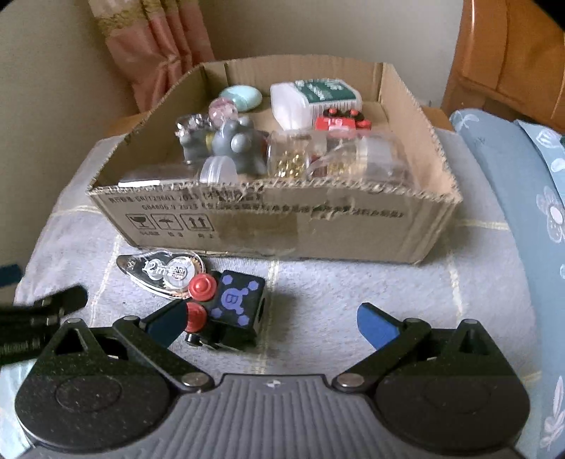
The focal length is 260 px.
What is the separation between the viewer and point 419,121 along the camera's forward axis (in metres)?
0.176

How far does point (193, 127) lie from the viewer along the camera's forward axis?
206 mm

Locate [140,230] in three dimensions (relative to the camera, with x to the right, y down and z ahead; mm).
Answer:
(-105, -10, 188)

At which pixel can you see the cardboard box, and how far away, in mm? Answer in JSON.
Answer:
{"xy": [268, 222], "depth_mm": 161}

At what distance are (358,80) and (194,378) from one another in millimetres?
356

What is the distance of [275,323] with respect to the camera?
0.176m

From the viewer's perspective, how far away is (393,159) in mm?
173

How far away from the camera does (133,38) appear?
1.287ft

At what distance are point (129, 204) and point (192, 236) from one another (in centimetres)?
5.2

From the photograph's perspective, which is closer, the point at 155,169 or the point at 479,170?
the point at 155,169

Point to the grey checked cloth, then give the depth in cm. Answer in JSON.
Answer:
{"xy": [353, 293], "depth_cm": 18.1}

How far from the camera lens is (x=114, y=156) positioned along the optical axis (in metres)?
0.179

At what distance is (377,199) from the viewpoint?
0.429 ft

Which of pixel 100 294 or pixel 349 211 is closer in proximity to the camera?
pixel 349 211

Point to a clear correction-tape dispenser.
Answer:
(162, 274)

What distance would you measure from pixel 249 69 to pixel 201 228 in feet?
0.808

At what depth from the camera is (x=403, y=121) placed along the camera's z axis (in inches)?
8.61

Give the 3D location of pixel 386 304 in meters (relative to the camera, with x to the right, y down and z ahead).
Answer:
(0.081, 0.044, 0.175)

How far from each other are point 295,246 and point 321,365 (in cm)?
8.3
